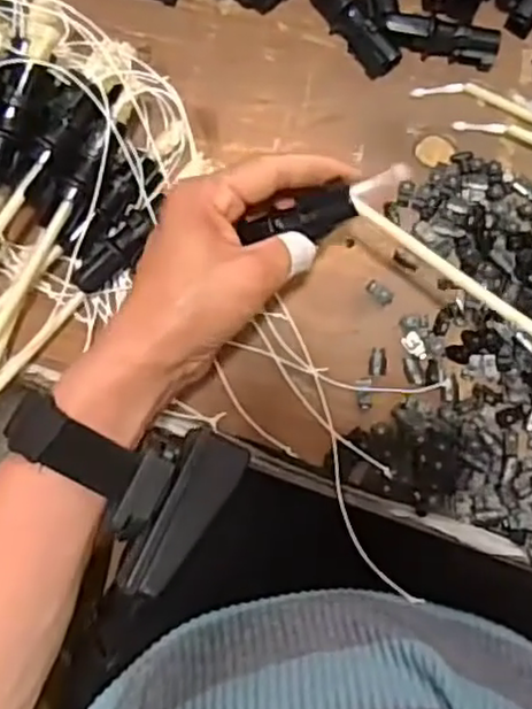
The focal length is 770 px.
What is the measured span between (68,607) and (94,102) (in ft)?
0.763

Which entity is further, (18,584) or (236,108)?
(236,108)

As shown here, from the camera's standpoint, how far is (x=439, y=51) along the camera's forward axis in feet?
1.361

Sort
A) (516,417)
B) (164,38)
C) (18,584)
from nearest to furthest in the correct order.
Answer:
(18,584)
(516,417)
(164,38)

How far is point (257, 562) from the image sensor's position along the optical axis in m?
0.494

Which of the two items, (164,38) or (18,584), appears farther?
(164,38)

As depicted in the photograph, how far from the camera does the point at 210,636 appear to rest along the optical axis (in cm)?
42.1

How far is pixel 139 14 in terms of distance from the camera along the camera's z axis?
44.7 centimetres

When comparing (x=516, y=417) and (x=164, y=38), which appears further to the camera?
(x=164, y=38)

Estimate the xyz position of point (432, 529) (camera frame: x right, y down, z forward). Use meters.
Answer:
(0.085, 0.087, 0.398)

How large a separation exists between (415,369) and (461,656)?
0.144 m

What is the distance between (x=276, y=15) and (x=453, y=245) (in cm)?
17.3

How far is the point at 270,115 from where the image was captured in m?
0.435

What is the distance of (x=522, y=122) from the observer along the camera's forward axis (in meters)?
0.416

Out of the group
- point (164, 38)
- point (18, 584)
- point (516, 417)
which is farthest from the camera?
point (164, 38)

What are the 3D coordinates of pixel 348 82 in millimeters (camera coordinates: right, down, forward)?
(48, -159, 433)

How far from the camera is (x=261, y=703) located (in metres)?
0.385

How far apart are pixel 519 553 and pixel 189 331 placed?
202 mm

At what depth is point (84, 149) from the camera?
0.392 meters

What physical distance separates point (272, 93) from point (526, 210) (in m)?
0.160

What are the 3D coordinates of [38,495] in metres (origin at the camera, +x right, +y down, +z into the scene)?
(-0.090, 0.055, 0.328)

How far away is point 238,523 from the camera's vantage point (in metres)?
0.497

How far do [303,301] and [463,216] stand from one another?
100 millimetres
